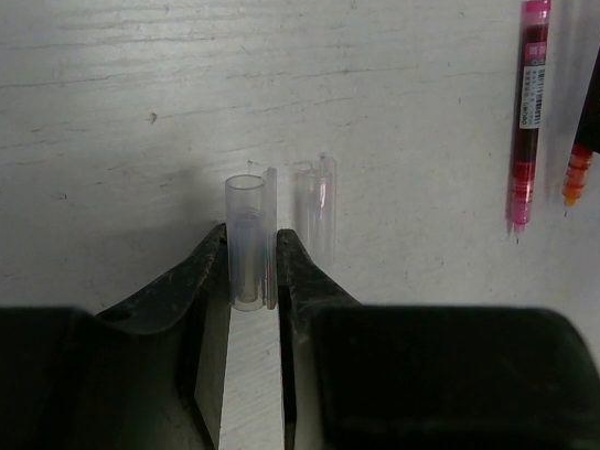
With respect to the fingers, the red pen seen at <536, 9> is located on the right.
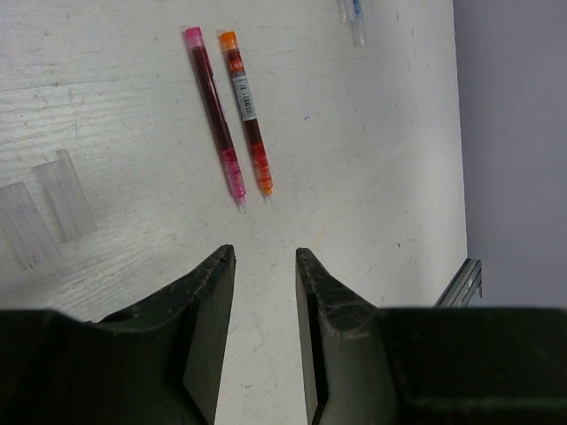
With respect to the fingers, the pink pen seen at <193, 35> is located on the left.
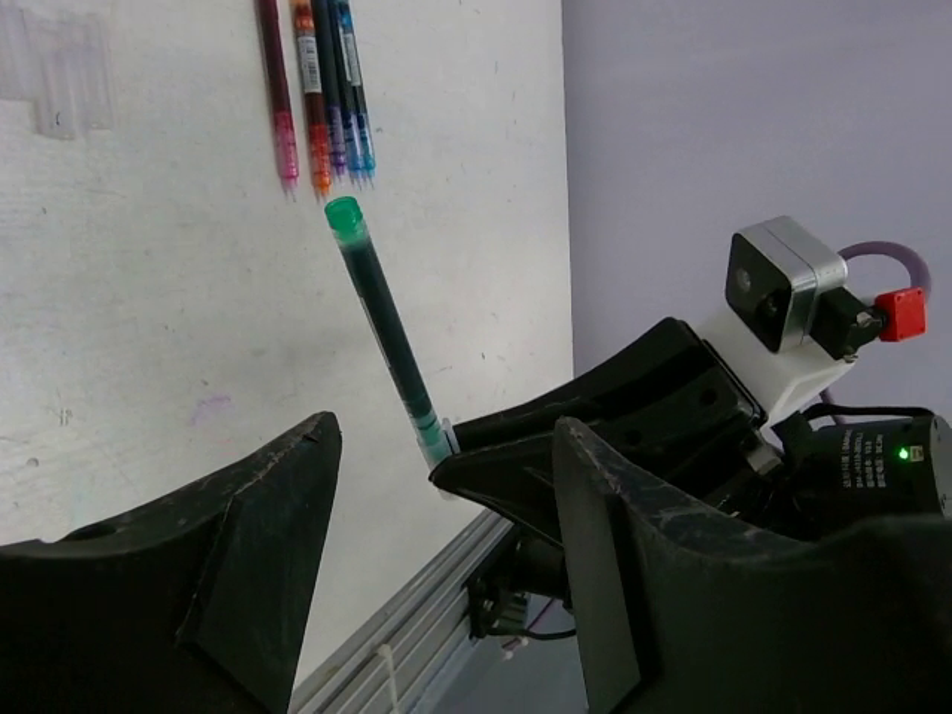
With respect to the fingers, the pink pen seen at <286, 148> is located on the left.
